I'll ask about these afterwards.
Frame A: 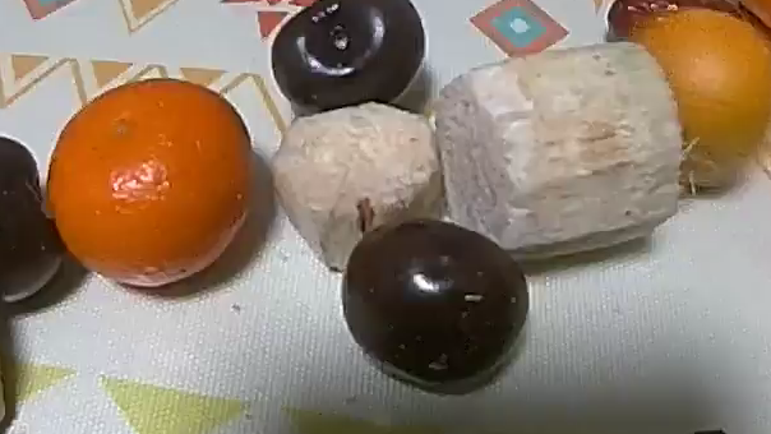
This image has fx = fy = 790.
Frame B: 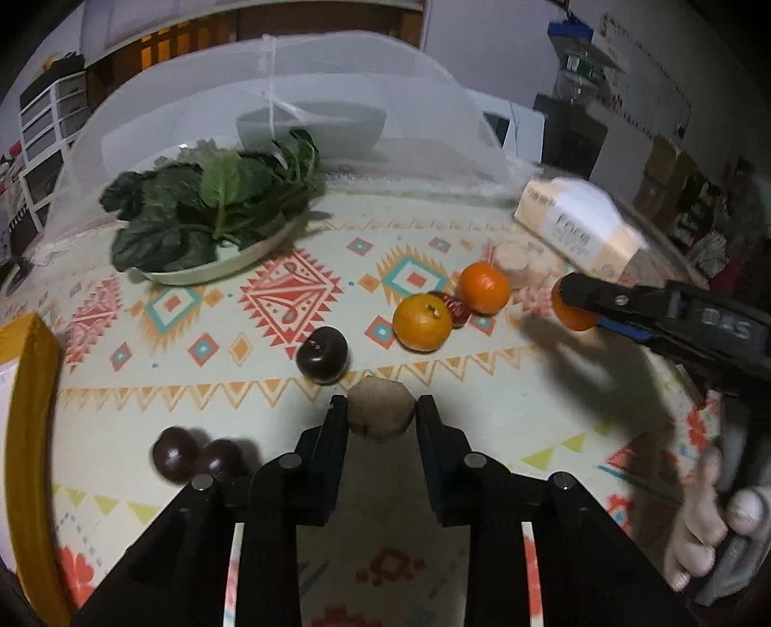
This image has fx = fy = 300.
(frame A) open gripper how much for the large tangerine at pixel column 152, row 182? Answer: approximately 0.033 m
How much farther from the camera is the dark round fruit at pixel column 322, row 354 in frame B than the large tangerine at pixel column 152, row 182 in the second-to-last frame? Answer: 0.028 m
